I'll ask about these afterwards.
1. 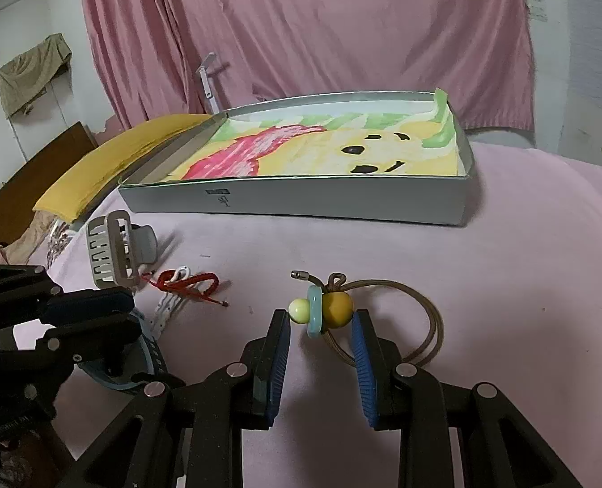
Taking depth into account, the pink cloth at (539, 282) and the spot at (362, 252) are 114 millimetres apart.
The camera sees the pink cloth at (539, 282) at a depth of 114 millimetres.
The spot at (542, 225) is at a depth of 139 millimetres.
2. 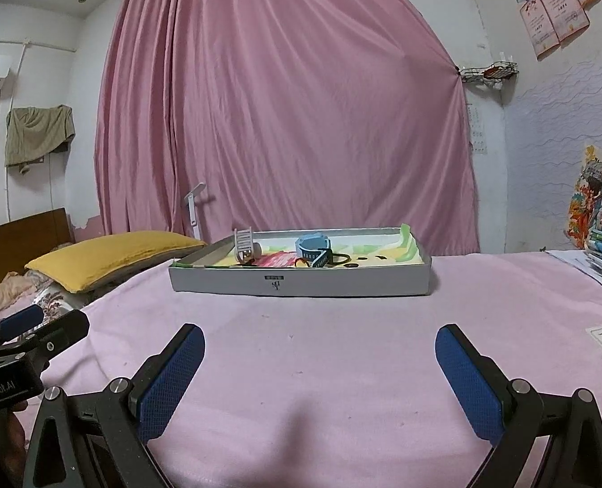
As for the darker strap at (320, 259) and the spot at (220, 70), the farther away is the spot at (220, 70).
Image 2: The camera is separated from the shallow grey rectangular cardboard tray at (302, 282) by 307 millimetres.
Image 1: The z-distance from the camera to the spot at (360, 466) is 82 millimetres.
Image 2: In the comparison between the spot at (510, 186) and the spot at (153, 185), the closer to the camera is the spot at (510, 186).
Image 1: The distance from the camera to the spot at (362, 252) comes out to 165 millimetres.
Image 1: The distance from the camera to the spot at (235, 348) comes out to 137 millimetres.
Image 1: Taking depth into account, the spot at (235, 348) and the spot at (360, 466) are 87 millimetres apart.
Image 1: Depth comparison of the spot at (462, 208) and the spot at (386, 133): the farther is the spot at (386, 133).
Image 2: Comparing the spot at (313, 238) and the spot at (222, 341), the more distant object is the spot at (313, 238).
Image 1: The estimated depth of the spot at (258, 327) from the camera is 144 millimetres.
